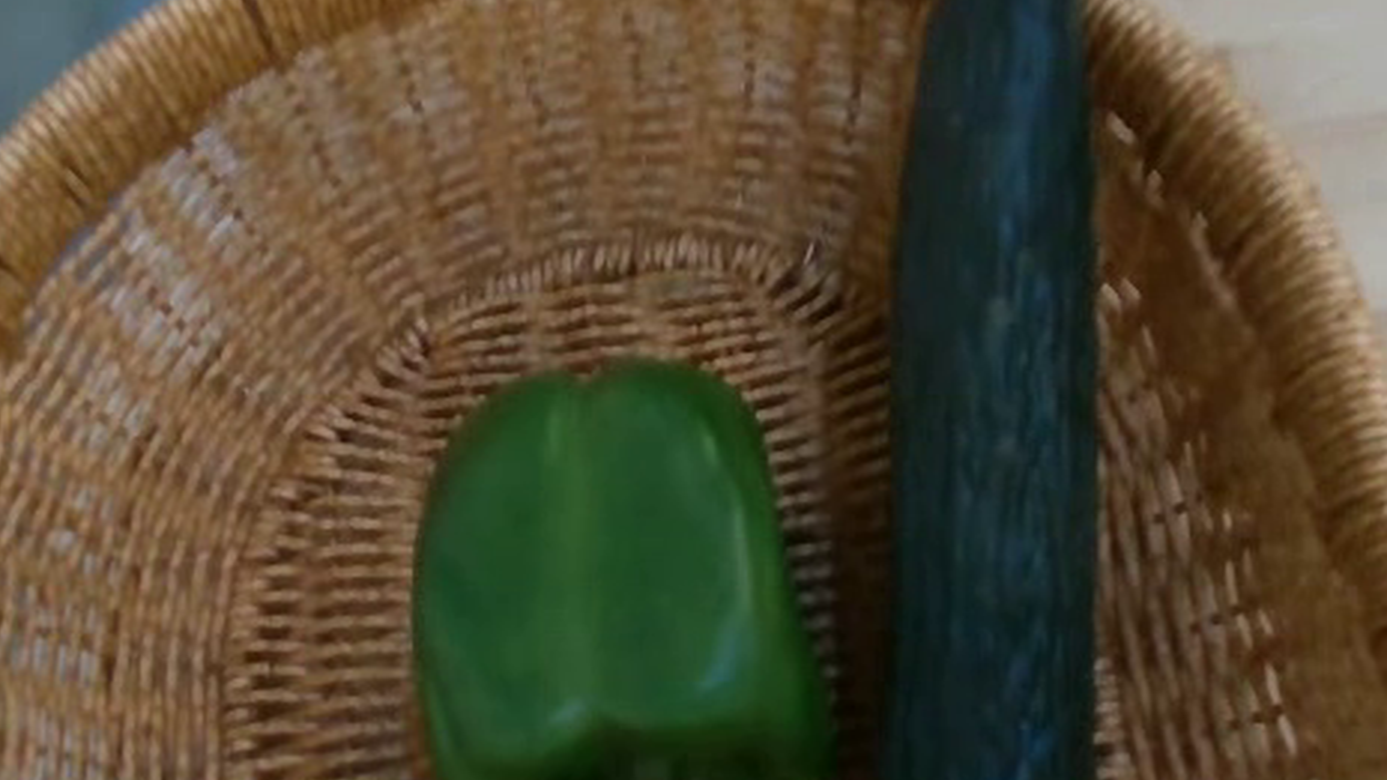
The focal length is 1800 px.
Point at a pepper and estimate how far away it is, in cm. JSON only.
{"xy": [611, 614], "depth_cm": 29.5}
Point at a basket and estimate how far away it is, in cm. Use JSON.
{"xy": [70, 602], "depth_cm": 35.1}
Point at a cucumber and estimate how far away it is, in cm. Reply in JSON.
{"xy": [990, 569], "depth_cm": 29.3}
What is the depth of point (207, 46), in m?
0.347
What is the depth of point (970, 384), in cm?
29.7
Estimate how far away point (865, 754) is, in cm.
34.3
